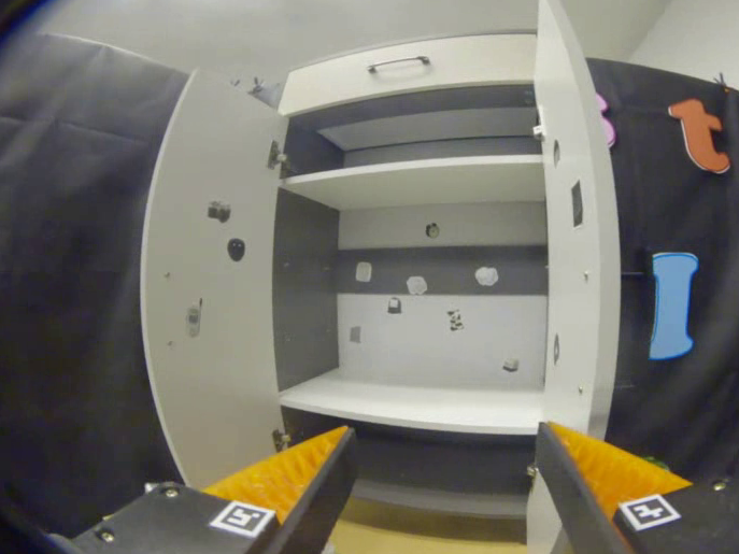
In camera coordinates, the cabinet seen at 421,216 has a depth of 769 mm.
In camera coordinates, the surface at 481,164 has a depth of 484 mm.
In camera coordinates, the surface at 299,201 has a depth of 692 mm.
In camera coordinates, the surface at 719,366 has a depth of 535 mm.
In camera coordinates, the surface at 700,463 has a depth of 526 mm.
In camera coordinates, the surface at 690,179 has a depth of 564 mm.
